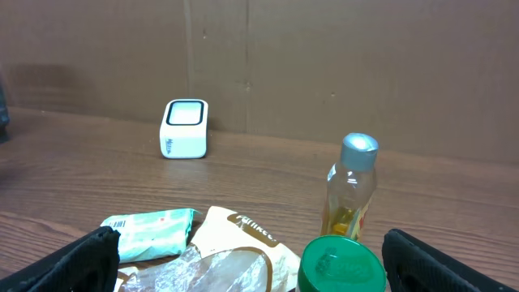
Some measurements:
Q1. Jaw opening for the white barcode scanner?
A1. approximately 89 millimetres

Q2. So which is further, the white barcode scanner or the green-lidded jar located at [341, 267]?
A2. the white barcode scanner

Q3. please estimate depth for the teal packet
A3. approximately 312 millimetres

